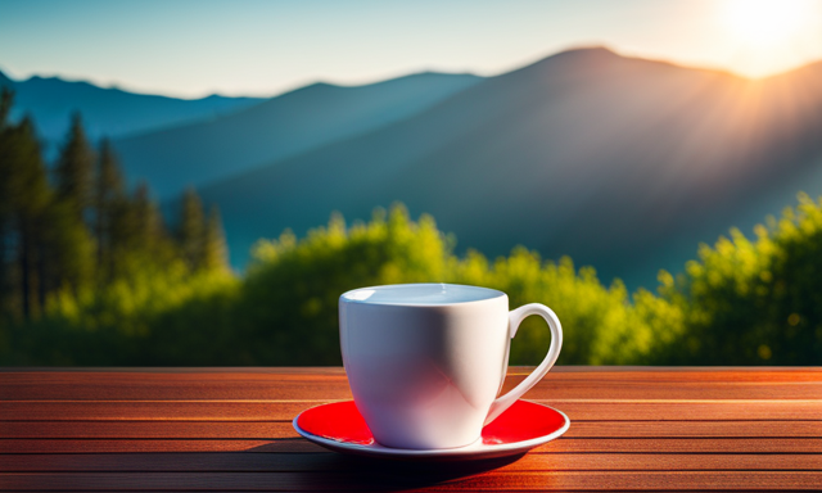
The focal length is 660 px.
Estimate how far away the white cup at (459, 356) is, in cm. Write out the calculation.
Opposite edges: (340, 345), (562, 345)
Real size ~ 20.3 cm
Apparent size = 562 - 340 = 222 px
Distance = focal length * real size / apparent size = 660 * 20.3 / 222 = 60.4 cm
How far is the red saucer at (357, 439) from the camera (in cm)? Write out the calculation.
Opposite edges: (294, 428), (568, 428)
Real size ~ 28.0 cm
Apparent size = 568 - 294 = 274 px
Distance = focal length * real size / apparent size = 660 * 28.0 / 274 = 67.4 cm
